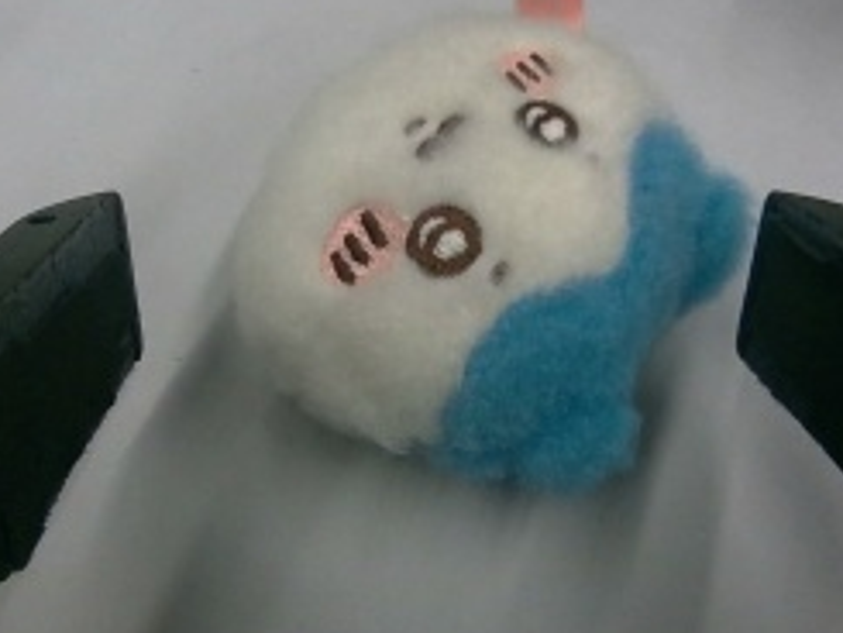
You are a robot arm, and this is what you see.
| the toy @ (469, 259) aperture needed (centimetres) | 5 |
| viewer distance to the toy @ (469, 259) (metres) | 0.08 |
